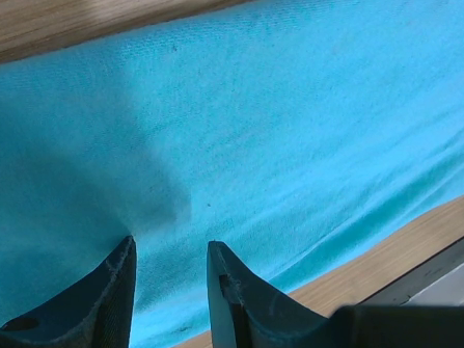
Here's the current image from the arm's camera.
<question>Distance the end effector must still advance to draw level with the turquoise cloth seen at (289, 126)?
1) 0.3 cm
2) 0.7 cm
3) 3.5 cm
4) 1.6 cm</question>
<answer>3</answer>
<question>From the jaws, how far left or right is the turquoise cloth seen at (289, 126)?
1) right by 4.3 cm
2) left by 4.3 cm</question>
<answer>1</answer>
